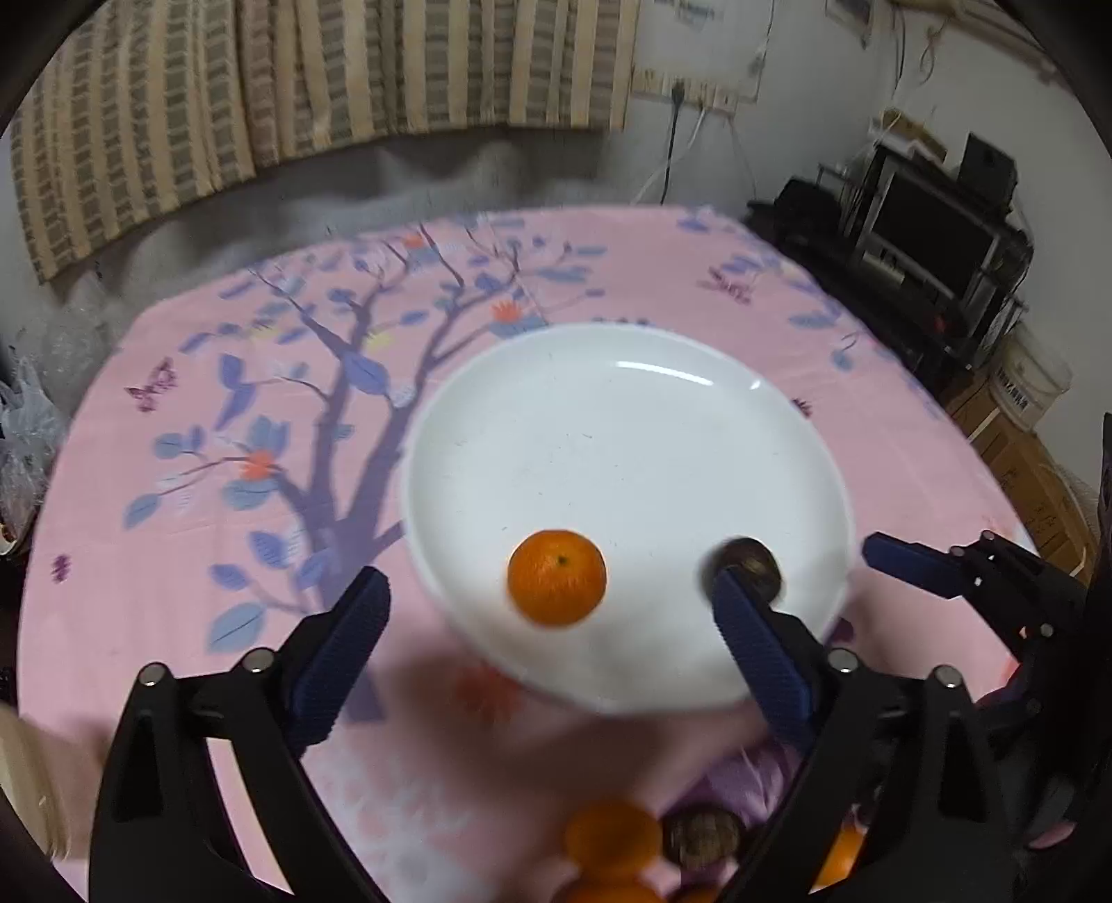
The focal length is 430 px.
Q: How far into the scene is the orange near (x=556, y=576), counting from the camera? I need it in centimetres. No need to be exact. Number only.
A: 17
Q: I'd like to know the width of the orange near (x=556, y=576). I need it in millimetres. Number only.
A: 43
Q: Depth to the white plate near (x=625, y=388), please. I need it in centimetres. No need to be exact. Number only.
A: 29
